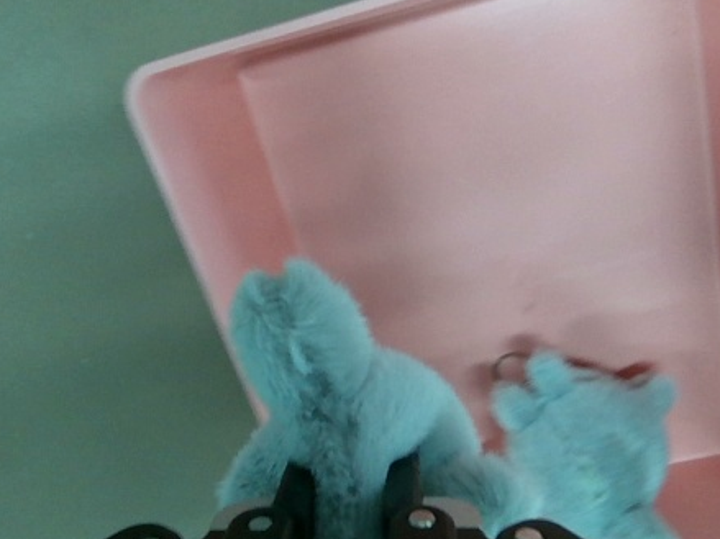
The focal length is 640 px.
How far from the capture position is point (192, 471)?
42.3cm

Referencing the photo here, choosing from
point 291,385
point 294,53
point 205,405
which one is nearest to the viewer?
point 291,385

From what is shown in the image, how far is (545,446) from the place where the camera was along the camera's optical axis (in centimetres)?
32.2

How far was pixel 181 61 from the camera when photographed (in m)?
0.220

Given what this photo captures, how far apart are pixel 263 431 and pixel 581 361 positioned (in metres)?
0.262

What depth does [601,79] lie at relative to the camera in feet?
0.966

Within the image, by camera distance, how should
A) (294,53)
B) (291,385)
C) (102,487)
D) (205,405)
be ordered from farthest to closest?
(102,487)
(205,405)
(294,53)
(291,385)

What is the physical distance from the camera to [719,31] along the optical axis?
26.3 cm

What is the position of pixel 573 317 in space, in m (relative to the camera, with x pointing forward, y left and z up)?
(0.351, -0.120, -0.027)

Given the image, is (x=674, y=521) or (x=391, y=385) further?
(x=674, y=521)

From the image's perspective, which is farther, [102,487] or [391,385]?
[102,487]

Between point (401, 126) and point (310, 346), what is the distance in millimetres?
195

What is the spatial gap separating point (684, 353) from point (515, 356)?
0.317 ft

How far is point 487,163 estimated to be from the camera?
0.318 meters

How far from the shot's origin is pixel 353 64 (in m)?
0.305

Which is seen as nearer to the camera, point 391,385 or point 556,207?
point 391,385

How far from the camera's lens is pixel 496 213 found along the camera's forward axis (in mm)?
330

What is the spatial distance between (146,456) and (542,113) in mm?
322

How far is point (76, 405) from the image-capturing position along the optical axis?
16.10 inches

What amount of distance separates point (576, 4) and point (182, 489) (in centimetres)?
37.4

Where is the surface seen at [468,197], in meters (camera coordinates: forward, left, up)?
(0.327, -0.057, 0.038)

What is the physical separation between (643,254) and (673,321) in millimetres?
47

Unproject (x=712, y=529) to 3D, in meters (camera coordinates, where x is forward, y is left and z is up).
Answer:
(0.346, -0.196, -0.145)
